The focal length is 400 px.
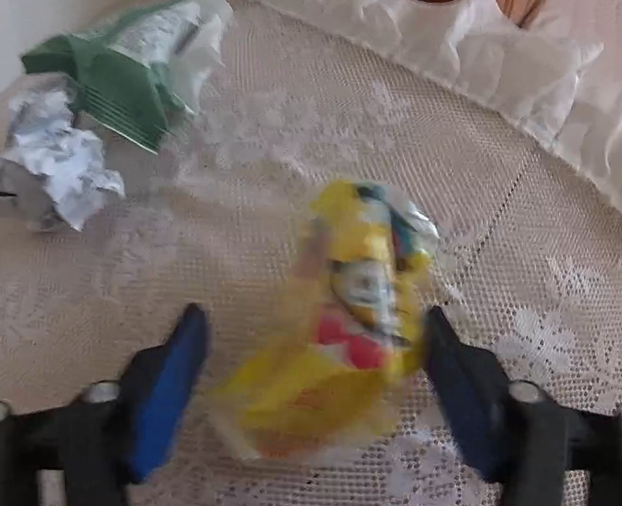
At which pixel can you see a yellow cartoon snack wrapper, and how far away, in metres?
(352, 322), 0.092 metres

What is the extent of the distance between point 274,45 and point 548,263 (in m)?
0.165

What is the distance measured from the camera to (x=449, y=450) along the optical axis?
0.375 feet

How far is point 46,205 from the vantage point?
112 mm

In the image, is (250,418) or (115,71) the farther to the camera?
(115,71)

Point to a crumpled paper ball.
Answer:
(45,179)

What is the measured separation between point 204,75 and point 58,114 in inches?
2.95

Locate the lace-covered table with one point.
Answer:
[58,303]

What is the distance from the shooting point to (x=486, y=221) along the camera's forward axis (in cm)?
14.3

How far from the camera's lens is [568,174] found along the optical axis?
14.9cm

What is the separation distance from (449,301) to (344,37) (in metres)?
0.141

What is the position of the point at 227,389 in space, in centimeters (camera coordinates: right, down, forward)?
(-2.3, 3.8, 10.4)

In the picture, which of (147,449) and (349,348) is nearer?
(147,449)

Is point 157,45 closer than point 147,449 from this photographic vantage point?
No

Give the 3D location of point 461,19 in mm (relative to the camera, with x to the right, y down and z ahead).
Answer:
(80, -121, 175)

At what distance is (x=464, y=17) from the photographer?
0.577 feet

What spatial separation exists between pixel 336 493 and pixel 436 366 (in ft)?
0.180

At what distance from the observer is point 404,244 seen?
0.358ft

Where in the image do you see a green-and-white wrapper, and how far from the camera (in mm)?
(130, 68), 117 mm

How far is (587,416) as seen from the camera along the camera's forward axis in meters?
0.069

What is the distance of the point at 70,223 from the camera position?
124mm
